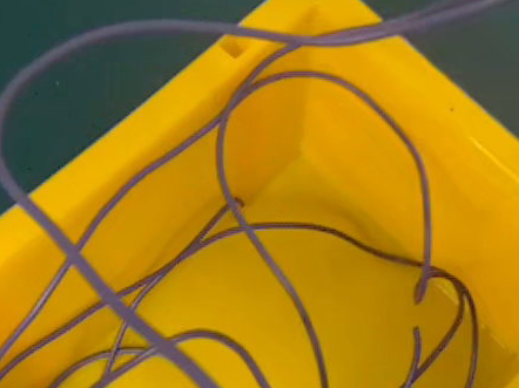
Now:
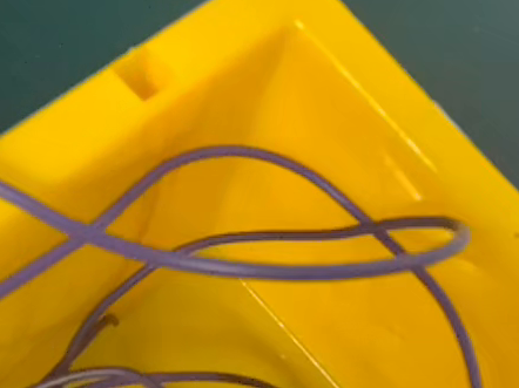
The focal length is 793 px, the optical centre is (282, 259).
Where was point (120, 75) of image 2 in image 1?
[221, 46]
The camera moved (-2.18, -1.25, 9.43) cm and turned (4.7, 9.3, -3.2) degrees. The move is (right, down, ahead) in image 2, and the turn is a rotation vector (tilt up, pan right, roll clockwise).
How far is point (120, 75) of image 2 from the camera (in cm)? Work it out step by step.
Match in image 1: (221, 46)
Lens distortion: small, but non-square pixels can throw off triangulation
Estimated depth: about 11.6 cm
